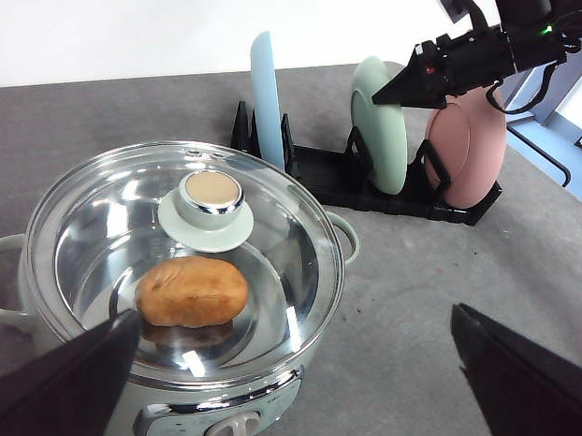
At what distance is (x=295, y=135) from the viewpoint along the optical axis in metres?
0.75

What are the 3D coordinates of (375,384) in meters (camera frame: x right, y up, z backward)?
(0.090, -0.176, -0.451)

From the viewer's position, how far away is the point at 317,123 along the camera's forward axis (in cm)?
80.0

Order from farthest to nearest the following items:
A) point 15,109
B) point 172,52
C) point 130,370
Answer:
point 172,52
point 15,109
point 130,370

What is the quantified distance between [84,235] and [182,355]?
133 mm

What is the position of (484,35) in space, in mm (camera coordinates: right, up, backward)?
(207, 196, -452)

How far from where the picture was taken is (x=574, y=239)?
0.75 metres

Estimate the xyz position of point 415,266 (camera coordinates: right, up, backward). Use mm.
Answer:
(176, -68, -595)

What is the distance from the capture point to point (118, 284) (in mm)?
409

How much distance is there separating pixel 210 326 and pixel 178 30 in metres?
0.55

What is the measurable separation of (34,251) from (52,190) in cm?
5.8

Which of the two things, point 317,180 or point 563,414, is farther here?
point 317,180

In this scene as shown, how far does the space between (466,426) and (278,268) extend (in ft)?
0.84

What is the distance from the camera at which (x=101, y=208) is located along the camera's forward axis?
0.37 m

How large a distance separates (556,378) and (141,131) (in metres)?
0.65

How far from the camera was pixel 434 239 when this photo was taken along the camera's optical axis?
2.120ft

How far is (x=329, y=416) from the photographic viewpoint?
1.357ft

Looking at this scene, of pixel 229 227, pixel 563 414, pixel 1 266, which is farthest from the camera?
pixel 1 266

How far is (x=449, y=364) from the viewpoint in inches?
19.40

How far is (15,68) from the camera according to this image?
0.62 metres

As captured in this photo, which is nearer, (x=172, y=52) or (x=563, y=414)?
(x=563, y=414)

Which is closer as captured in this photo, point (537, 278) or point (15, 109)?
point (15, 109)

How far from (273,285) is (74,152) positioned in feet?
1.11
